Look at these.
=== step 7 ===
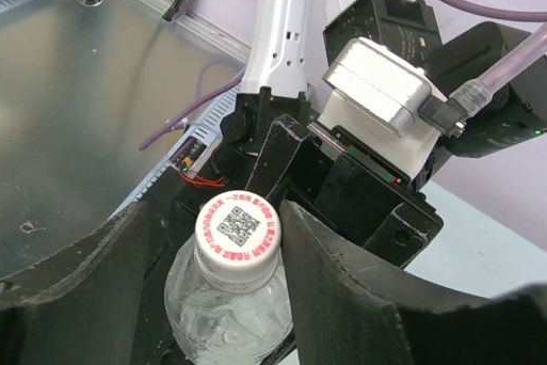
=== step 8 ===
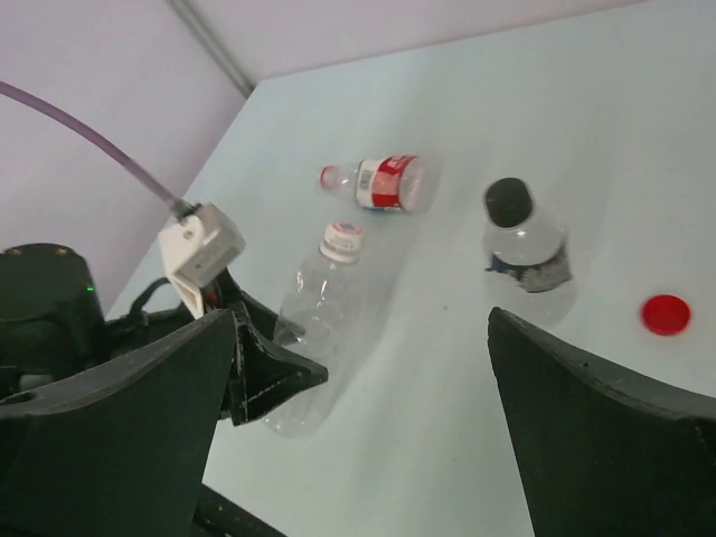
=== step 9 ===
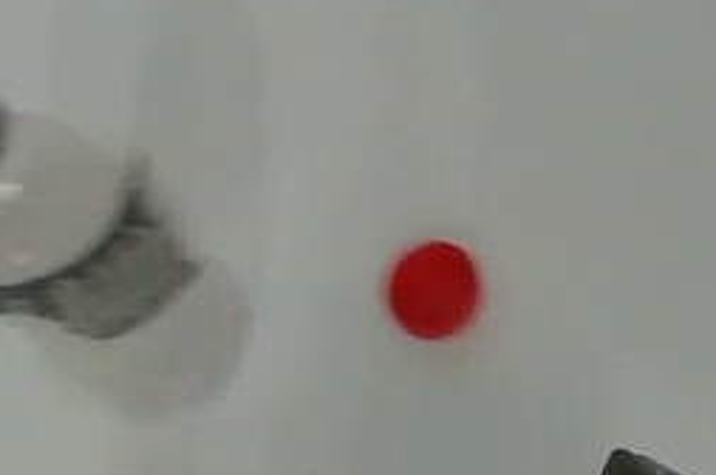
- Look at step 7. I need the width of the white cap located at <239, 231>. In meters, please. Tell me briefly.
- Approximately 0.027 m.
